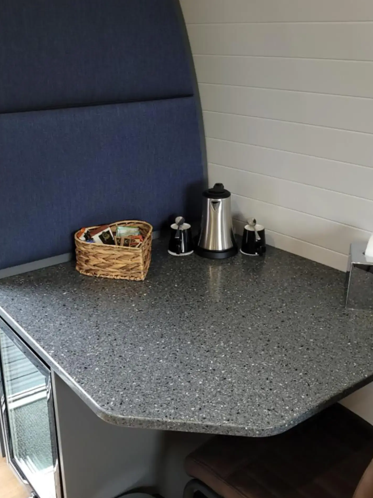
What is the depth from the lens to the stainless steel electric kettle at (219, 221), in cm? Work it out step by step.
Opposite edges: (216, 183), (216, 259)
Physical span across the line of sight ≈ 23.8 cm
Span in the image = 259 − 183 = 76 px
Focal length ≈ 570 px
Depth = focal length × physical span / span in the image = 570 × 23.8 / 76 = 178.5 cm
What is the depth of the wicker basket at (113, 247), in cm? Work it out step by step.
Opposite edges: (74, 250), (151, 250)
Physical span across the line of sight ≈ 21.7 cm
Span in the image = 151 − 74 = 77 px
Depth = focal length × physical span / span in the image = 570 × 21.7 / 77 = 160.6 cm
